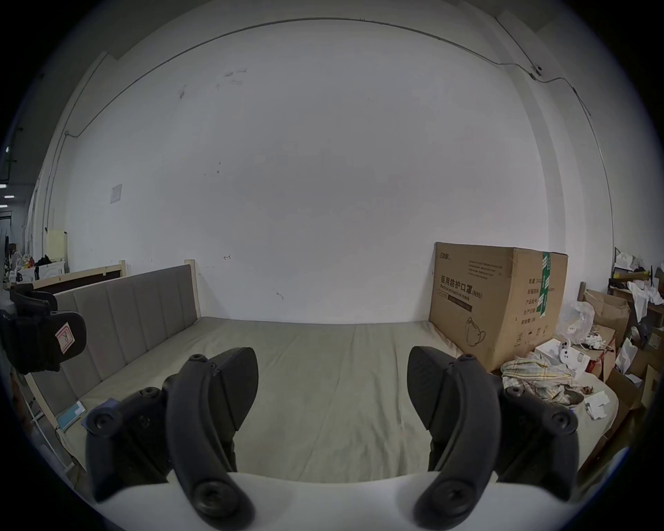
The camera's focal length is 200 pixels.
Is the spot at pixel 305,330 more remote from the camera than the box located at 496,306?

Yes

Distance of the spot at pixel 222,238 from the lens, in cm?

105.6 cm

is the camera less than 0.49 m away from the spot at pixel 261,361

No

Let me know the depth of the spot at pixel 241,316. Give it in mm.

1121 mm

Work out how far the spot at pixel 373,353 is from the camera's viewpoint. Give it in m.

0.793 m

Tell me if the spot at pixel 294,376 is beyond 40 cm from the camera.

Yes

